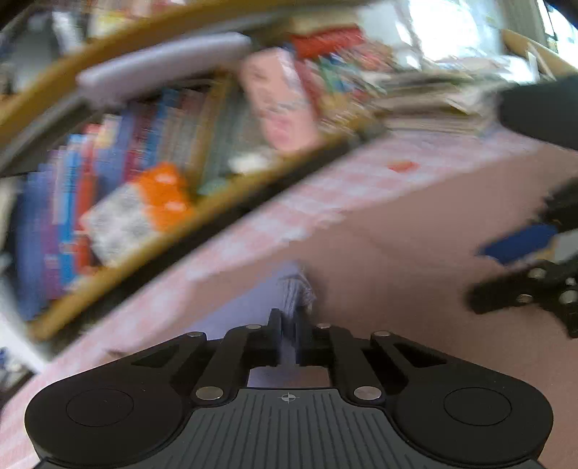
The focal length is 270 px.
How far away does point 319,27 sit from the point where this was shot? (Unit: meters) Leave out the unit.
0.414
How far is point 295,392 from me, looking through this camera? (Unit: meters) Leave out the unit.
0.061
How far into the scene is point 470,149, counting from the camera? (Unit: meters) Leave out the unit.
0.295
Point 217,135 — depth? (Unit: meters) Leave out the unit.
0.397
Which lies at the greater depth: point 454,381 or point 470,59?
point 470,59
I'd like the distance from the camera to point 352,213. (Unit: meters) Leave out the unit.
0.269
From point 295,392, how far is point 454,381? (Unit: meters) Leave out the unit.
0.043
